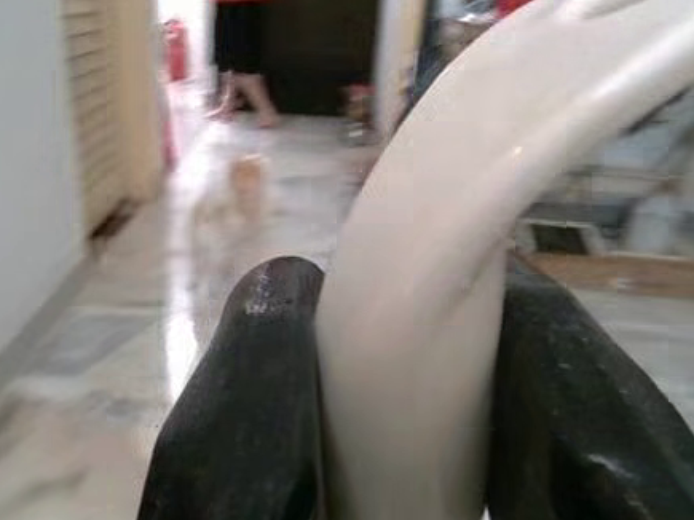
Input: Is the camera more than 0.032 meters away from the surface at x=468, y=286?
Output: yes
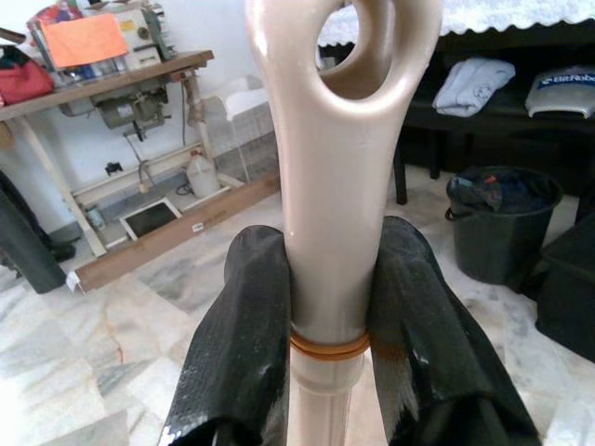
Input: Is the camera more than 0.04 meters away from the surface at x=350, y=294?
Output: yes
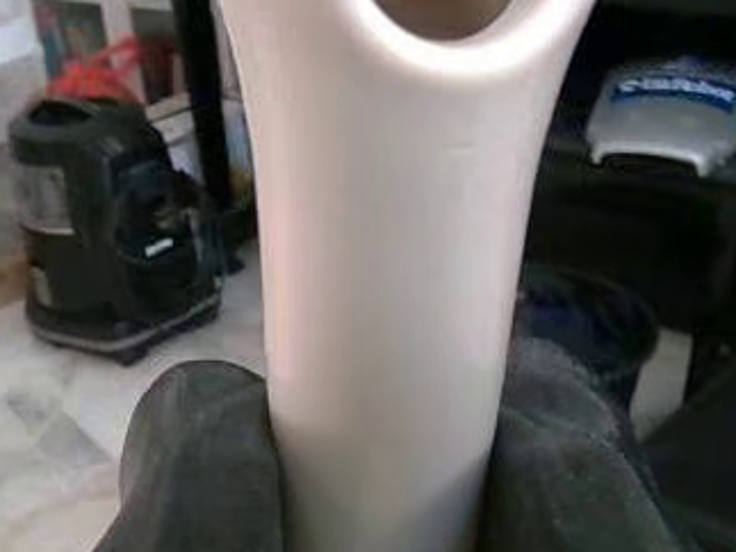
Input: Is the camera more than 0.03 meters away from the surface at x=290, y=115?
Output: yes
